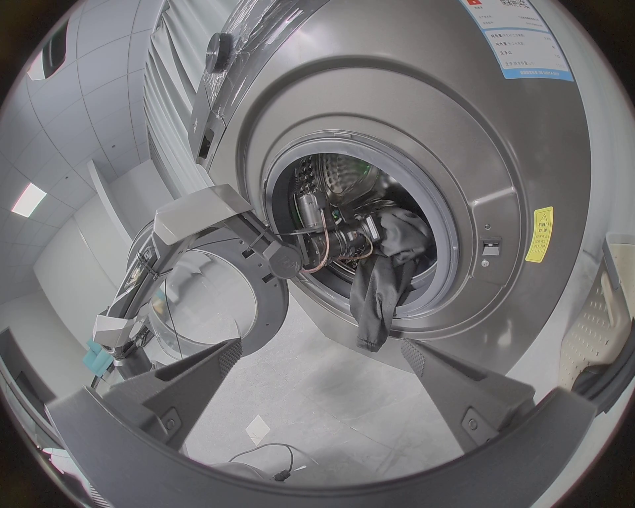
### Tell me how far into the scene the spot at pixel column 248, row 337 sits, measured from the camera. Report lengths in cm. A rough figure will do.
43

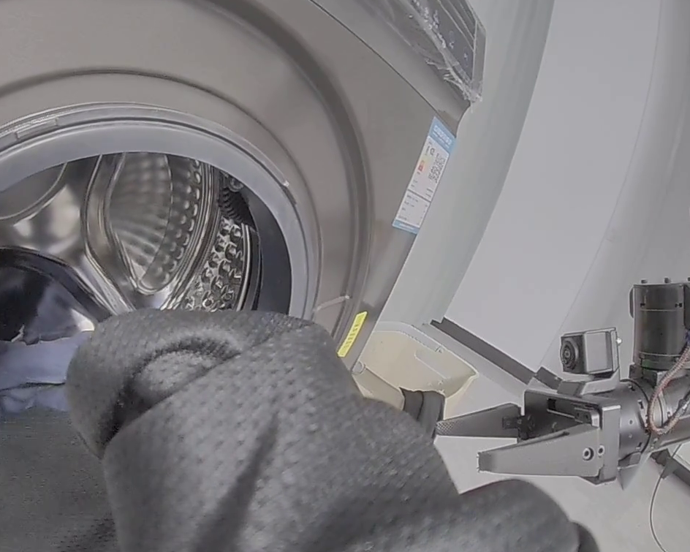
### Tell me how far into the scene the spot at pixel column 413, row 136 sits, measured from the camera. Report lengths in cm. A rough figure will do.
34

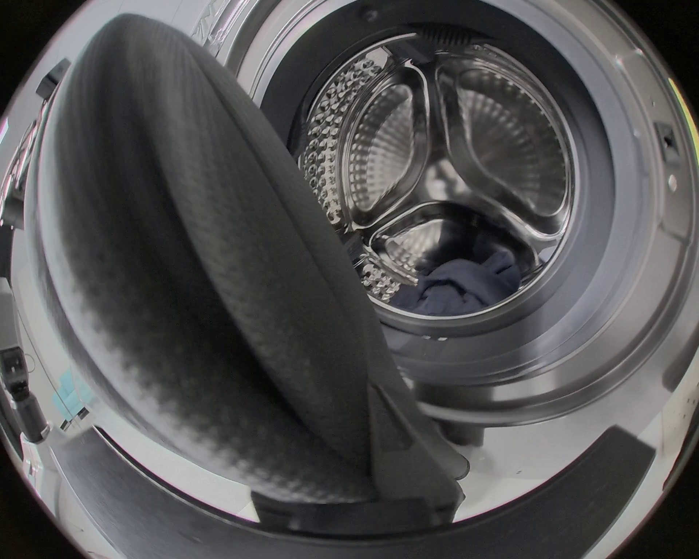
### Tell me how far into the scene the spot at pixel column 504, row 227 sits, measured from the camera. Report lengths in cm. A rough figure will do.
30

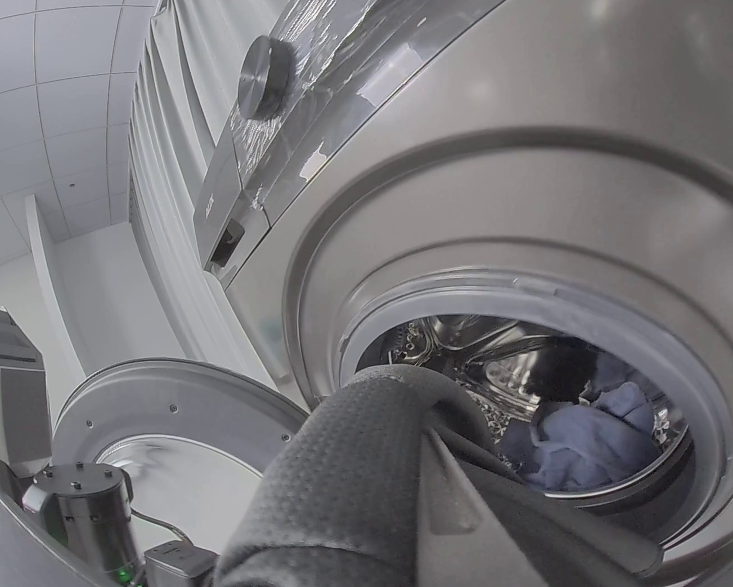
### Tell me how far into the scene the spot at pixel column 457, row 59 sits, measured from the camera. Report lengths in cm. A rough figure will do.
10

